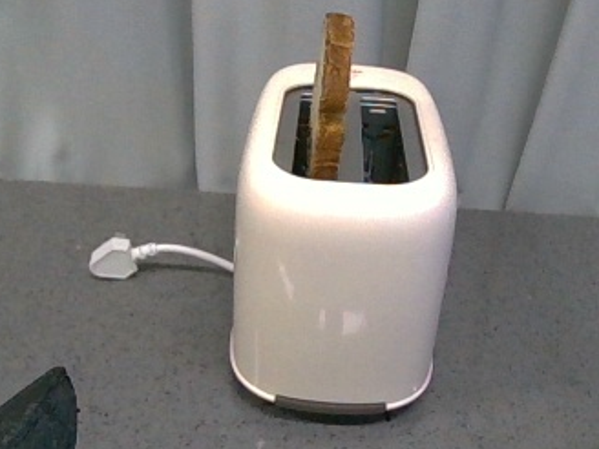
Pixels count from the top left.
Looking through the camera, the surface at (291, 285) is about 42 cm away.
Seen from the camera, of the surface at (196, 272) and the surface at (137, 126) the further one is the surface at (137, 126).
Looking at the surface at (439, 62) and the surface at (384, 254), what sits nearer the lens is the surface at (384, 254).
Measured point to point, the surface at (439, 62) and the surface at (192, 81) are 23 cm apart.
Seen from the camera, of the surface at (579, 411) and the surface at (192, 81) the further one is the surface at (192, 81).
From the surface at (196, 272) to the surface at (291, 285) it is 21 cm.
